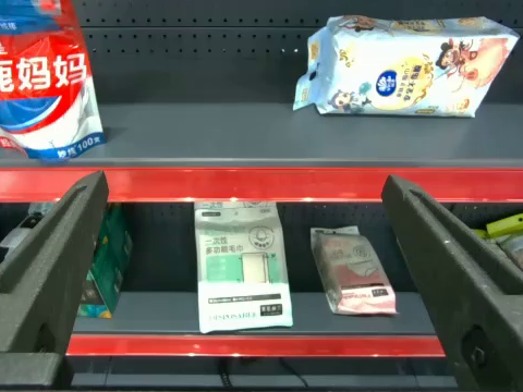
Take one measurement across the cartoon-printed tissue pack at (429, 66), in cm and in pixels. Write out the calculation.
Actual span ≈ 21.7 cm
Opposite edges: (309, 65), (502, 67)
Span in the image = √((502 − 309)² + (67 − 65)²) = 193 px
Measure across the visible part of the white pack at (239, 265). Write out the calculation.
Actual span ≈ 16.7 cm
Opposite edges: (199, 268), (285, 263)
Span in the image = √((285 − 199)² + (268 − 263)²) = 86 px
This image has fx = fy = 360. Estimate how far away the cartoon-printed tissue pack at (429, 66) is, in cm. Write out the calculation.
Depth = focal length × actual span / span in the image = 360 × 21.7 / 193 = 40.5 cm
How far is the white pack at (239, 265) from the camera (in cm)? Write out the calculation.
Depth = focal length × actual span / span in the image = 360 × 16.7 / 86 = 69.9 cm
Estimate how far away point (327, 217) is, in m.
0.860
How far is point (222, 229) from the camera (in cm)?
72.0
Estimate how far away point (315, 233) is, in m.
0.821
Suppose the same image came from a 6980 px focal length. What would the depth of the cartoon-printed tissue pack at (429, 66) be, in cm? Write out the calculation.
Depth = focal length × actual span / span in the image = 6980 × 21.7 / 193 = 784.8 cm
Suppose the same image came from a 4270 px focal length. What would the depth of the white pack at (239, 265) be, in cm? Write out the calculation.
Depth = focal length × actual span / span in the image = 4270 × 16.7 / 86 = 829.2 cm
